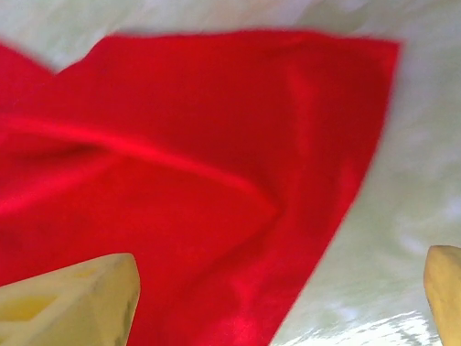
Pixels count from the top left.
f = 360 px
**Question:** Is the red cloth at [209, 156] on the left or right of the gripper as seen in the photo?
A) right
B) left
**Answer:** B

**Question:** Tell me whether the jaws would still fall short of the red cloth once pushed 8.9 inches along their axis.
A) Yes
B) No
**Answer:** B

